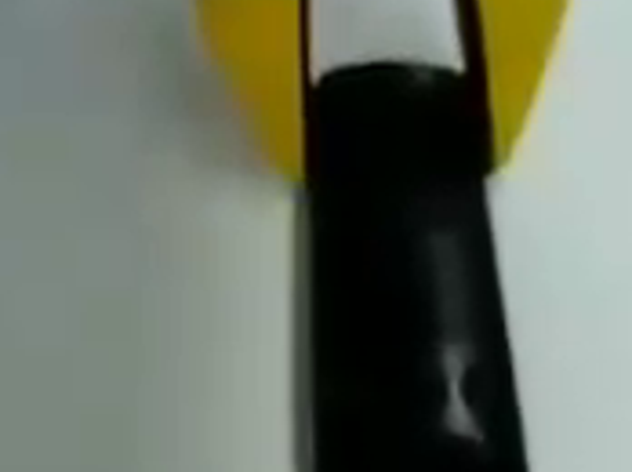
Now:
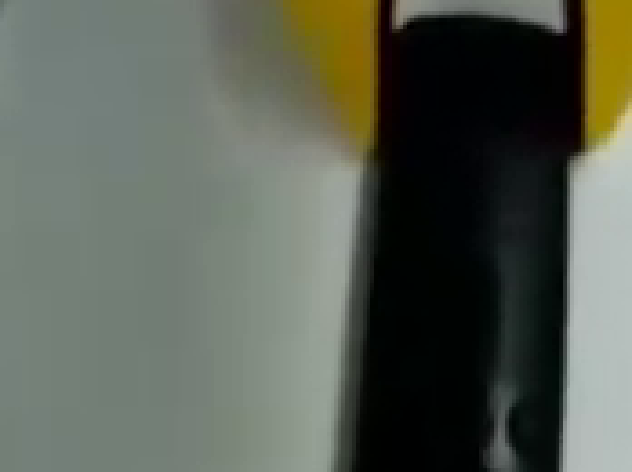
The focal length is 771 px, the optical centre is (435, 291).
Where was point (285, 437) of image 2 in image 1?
[240, 457]
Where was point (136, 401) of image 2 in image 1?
[83, 441]
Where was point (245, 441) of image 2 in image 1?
[199, 466]
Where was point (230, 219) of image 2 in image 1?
[169, 262]
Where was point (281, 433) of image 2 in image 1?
[236, 454]
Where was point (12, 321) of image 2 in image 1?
out of view
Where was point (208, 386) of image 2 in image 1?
[157, 418]
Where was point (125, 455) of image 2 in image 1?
out of view
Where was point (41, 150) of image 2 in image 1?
out of view
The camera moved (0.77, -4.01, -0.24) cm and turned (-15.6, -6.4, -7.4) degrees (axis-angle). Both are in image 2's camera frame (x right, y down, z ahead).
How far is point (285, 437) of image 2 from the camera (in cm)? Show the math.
In image 1: (240, 457)
Lens distortion: too large to triangulate
Depth by eye ≈ 14.7 cm
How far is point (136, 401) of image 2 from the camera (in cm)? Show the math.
In image 1: (83, 441)
Lens distortion: too large to triangulate
Depth by eye ≈ 14.9 cm
